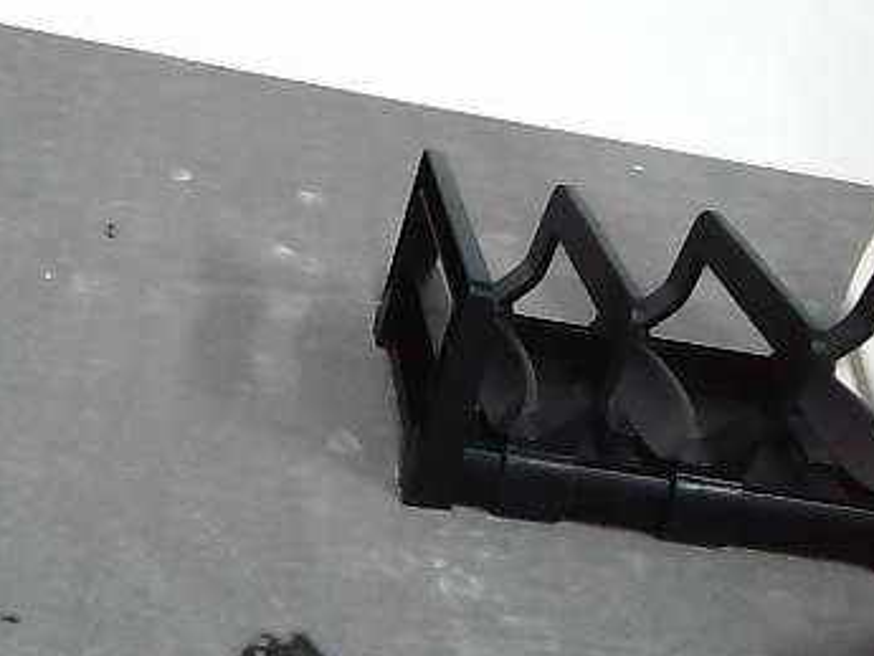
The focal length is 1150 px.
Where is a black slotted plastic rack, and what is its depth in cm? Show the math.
Pixel: (601, 421)
Endpoints: (710, 544), (753, 251)
Apparent span = √((753 − 710)² + (544 − 251)²) = 296 px
Real span ≈ 10.5 cm
Depth = focal length × real span ÷ apparent span = 1150 × 10.5 ÷ 296 = 40.8 cm
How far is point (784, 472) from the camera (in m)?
0.40
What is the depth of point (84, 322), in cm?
42.1
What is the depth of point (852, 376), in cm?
46.8
